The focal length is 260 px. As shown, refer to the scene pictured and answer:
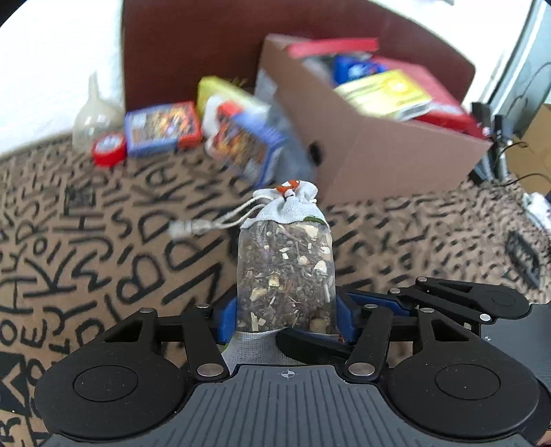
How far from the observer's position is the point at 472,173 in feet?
1.407

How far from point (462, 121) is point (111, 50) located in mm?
504

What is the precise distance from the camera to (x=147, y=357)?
6.1 centimetres

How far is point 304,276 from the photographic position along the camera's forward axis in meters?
0.129

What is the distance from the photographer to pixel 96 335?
0.143 meters

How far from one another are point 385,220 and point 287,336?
0.710 feet

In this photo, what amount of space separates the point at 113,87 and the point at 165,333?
40.1 centimetres

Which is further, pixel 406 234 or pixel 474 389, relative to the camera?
pixel 406 234

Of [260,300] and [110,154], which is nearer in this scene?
[260,300]

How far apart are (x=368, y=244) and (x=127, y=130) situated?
11.87 inches

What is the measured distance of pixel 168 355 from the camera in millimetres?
151

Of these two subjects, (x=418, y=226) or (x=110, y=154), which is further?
(x=418, y=226)

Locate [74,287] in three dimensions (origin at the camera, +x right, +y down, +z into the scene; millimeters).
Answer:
(-175, 45, 156)

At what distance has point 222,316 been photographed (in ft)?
0.317

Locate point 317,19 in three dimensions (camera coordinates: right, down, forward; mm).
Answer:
(53, -351, 311)

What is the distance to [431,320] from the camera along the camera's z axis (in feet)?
0.267

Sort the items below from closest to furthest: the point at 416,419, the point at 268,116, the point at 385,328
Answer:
1. the point at 416,419
2. the point at 385,328
3. the point at 268,116

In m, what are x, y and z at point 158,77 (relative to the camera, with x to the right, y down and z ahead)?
(-0.191, -0.237, 0.301)

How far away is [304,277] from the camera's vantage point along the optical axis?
0.128 metres

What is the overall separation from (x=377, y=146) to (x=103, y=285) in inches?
10.52

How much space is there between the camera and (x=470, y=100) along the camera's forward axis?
644mm

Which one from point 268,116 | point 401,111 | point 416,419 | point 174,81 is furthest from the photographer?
point 174,81

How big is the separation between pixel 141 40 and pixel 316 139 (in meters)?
0.295
